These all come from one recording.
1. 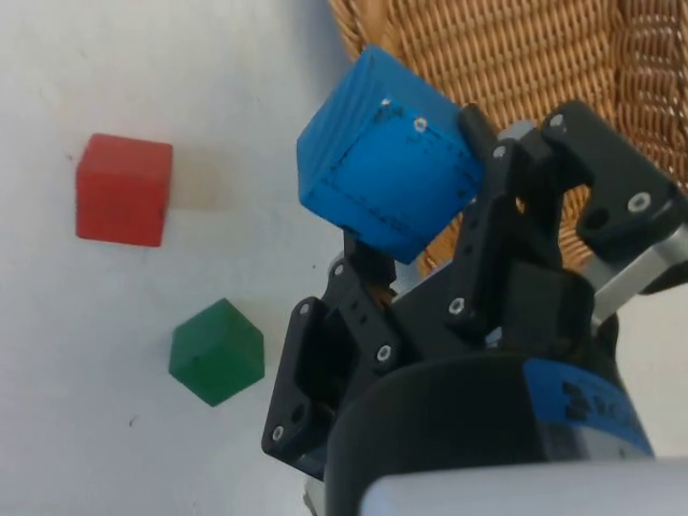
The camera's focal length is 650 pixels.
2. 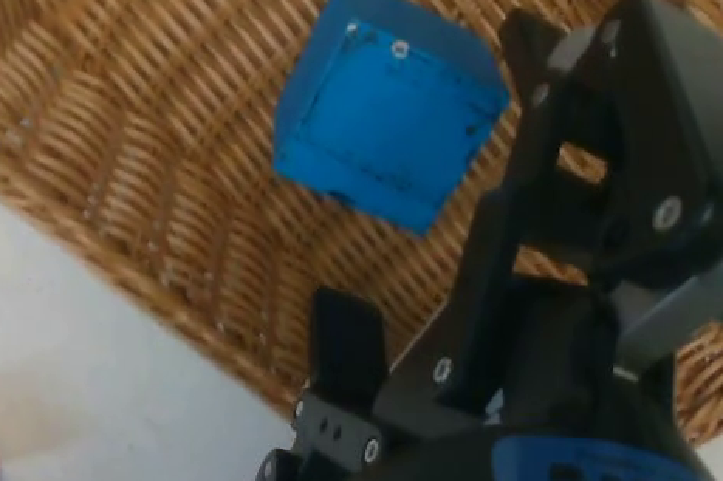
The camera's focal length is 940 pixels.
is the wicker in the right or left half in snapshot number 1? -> right
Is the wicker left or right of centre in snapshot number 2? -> left
